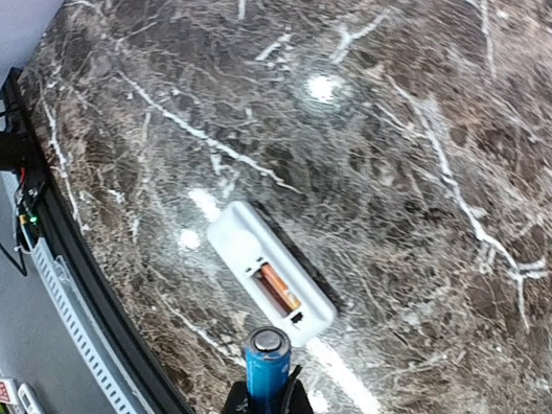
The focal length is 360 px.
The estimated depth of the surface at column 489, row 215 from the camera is 23.6cm.
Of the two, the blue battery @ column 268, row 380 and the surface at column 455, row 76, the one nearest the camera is the blue battery @ column 268, row 380.
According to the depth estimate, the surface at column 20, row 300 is 47.8cm from the camera.
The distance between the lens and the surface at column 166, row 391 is 35.0cm.
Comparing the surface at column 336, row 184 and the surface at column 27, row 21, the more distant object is the surface at column 27, row 21.
